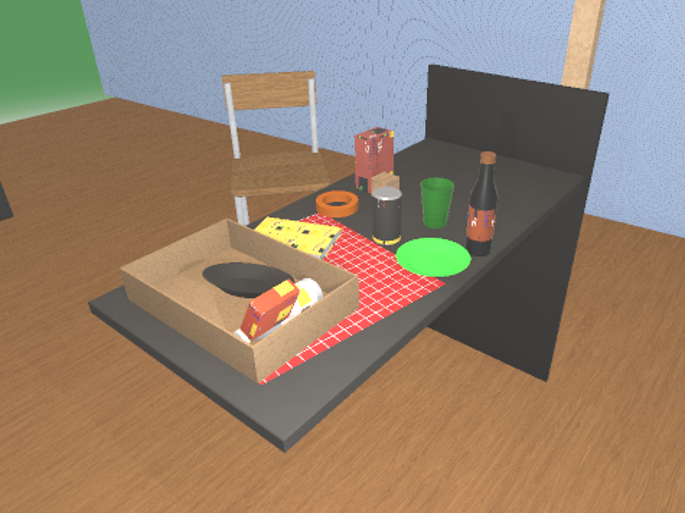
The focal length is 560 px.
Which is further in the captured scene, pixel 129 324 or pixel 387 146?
pixel 387 146

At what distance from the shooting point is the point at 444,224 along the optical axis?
4.414 feet

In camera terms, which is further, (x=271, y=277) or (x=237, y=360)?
(x=271, y=277)

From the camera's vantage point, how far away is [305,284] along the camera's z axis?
104.7 centimetres

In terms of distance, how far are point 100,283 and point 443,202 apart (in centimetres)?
195.1

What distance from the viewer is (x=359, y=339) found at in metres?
1.001

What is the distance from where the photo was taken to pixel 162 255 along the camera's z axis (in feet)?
3.785

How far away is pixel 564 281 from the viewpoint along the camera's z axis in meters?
1.773

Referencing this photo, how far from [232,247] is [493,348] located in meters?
1.219

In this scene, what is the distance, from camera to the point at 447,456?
68.73 inches

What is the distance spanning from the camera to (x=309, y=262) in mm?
1119

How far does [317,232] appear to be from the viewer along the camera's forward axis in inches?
51.31

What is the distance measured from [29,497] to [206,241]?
1.078 metres

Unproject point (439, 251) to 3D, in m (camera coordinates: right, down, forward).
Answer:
(0.217, -0.011, 1.239)

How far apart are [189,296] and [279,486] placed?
2.733 feet

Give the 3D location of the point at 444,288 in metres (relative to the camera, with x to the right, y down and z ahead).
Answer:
(0.209, 0.066, 1.125)

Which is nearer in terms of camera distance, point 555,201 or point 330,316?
point 330,316
